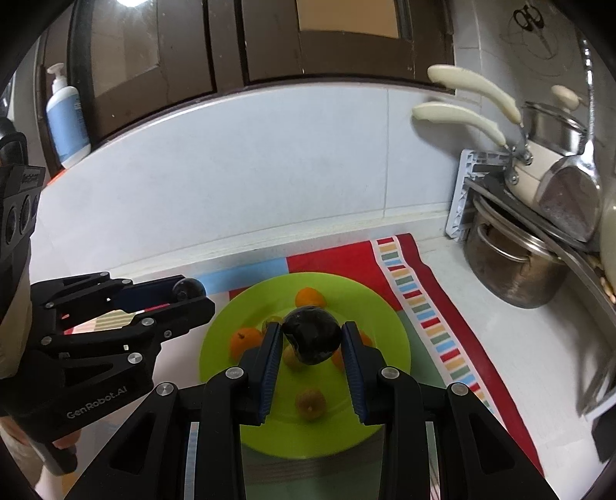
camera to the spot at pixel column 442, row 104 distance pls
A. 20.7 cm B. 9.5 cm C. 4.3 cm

A

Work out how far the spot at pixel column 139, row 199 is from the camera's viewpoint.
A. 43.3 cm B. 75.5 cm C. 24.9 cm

C

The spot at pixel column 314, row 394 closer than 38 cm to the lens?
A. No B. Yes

B

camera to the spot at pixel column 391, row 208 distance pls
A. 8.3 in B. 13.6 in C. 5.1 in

B

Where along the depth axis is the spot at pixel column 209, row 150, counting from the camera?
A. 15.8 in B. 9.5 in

B

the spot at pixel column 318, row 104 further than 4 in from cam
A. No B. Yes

B

